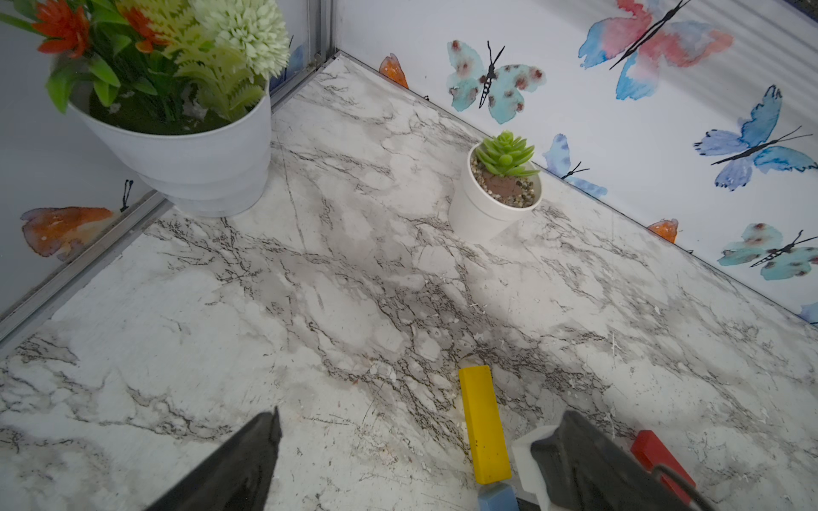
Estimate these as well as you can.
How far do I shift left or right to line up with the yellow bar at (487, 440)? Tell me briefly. Probably 6.7 cm to the right.
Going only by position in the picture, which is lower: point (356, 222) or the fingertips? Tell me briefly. In the picture, the fingertips appear lower than point (356, 222).
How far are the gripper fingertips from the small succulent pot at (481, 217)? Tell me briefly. 25.4 cm.
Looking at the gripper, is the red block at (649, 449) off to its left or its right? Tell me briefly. The red block at (649, 449)? right.
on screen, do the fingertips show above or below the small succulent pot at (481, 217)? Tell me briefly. The fingertips appear below the small succulent pot at (481, 217) in the image.
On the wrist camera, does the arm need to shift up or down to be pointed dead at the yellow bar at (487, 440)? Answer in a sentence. Move down in the image.
